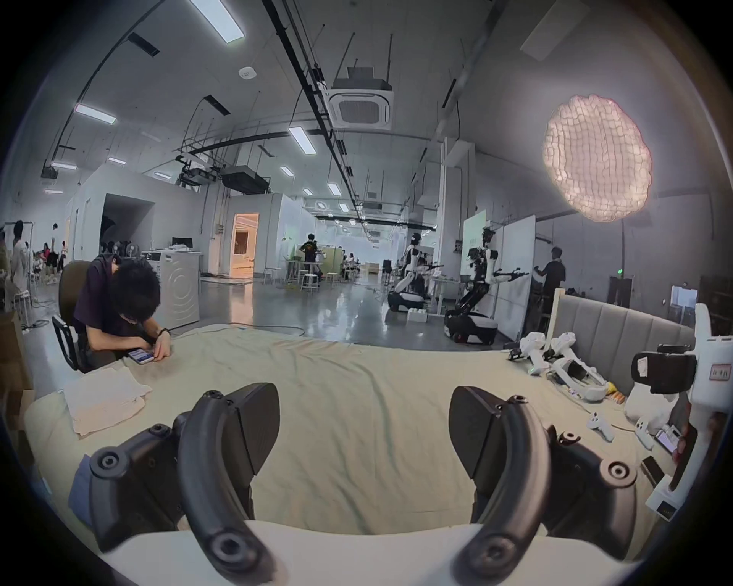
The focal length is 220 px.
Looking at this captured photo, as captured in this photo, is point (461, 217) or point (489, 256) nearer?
point (489, 256)

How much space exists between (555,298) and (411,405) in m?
1.14

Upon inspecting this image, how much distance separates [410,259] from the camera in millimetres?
4005

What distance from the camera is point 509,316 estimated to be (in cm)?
272.2

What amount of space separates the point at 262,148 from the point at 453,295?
23.255ft

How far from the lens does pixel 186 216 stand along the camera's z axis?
5.06 meters

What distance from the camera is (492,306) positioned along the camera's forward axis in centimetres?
333.3

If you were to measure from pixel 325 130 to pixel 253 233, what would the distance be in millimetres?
4444

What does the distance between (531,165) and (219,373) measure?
8291mm

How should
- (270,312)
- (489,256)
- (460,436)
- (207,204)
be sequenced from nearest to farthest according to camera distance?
(460,436) → (489,256) → (270,312) → (207,204)

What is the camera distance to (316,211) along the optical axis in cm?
745.6

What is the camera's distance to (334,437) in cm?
40.2

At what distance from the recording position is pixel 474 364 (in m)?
0.86

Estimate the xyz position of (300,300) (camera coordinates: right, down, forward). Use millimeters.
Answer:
(-1354, 146, 4291)

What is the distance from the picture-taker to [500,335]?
2.92 metres

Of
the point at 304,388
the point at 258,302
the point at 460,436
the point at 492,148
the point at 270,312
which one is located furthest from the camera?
the point at 492,148

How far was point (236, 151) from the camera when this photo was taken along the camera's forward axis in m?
5.35

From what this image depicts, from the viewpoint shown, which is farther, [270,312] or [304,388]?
[270,312]

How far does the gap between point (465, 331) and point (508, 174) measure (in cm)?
653.1

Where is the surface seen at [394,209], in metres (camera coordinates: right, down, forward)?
(1.021, -3.081, 7.462)

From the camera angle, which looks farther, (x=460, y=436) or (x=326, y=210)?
(x=326, y=210)

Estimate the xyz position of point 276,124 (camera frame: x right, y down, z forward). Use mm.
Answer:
(-2354, -4400, 4166)

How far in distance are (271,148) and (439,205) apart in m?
5.62
